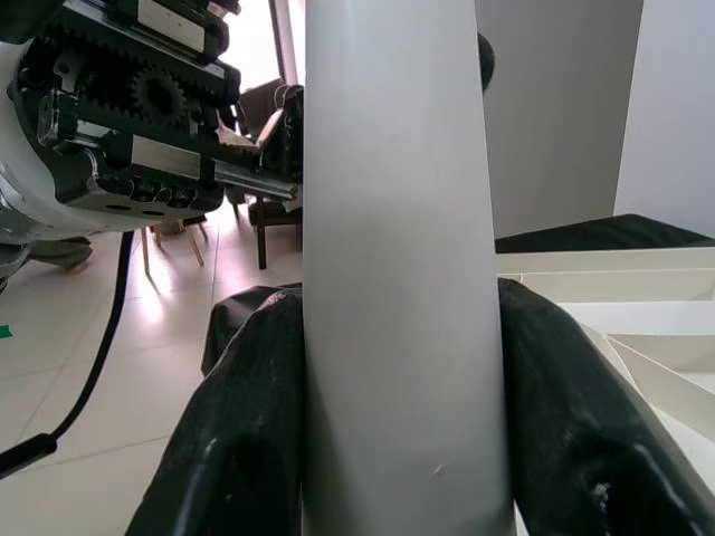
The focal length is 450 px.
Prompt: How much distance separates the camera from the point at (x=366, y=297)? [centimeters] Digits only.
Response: 6.9

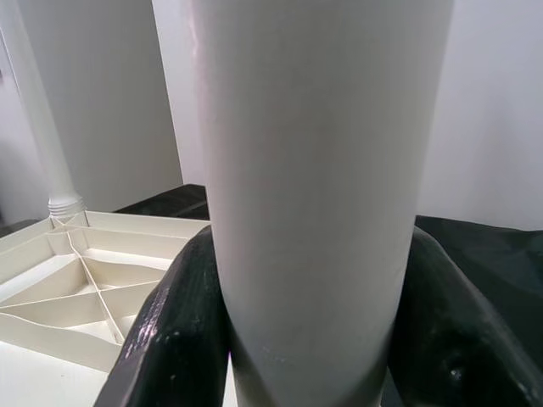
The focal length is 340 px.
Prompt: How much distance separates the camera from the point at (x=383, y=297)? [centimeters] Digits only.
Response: 5.7

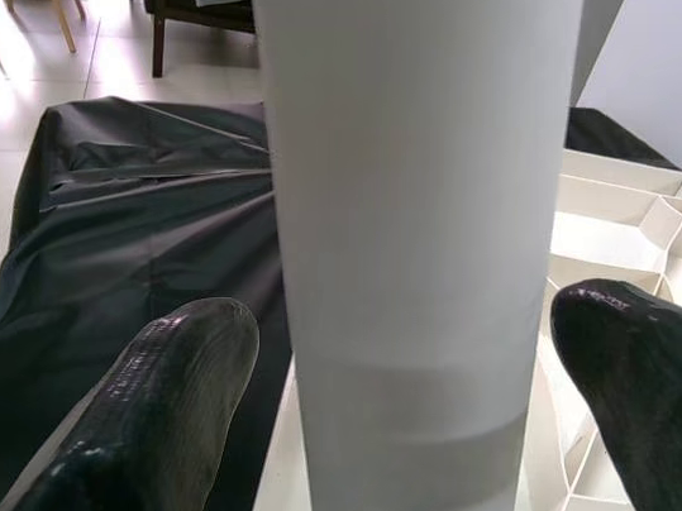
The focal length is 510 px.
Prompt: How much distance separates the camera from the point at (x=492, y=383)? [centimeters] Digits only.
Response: 8.1

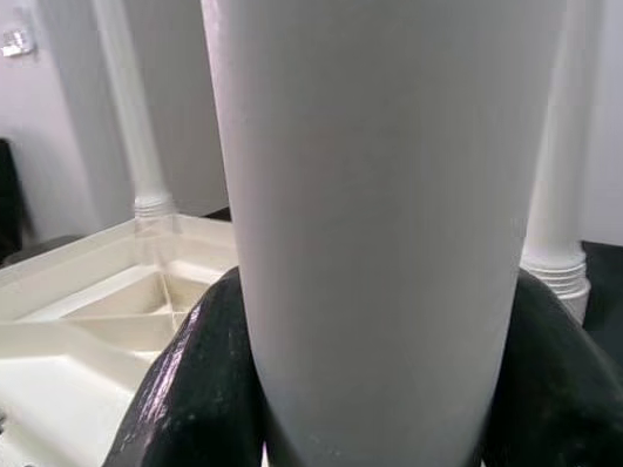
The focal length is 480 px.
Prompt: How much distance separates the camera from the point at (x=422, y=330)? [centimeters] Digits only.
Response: 5.3

